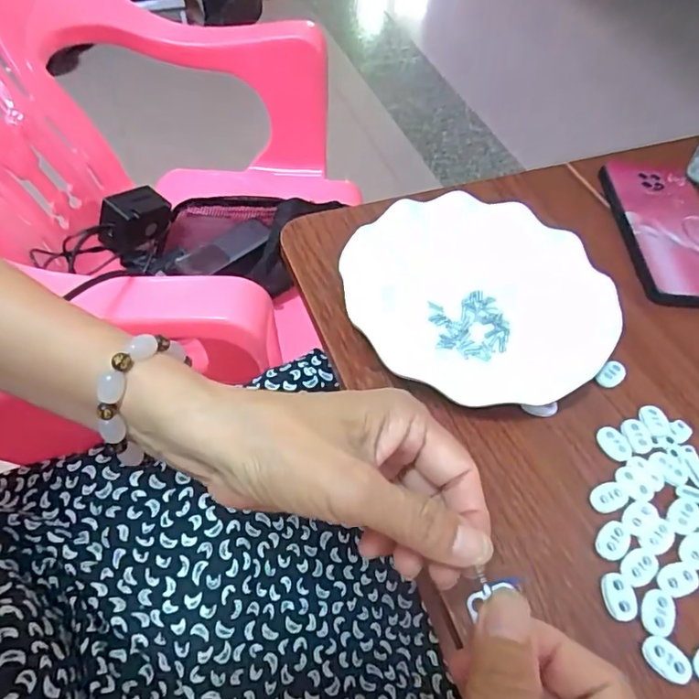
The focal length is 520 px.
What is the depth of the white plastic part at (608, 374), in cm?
35.6
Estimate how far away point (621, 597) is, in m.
0.27
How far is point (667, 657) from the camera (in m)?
0.26
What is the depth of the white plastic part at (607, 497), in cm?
30.6
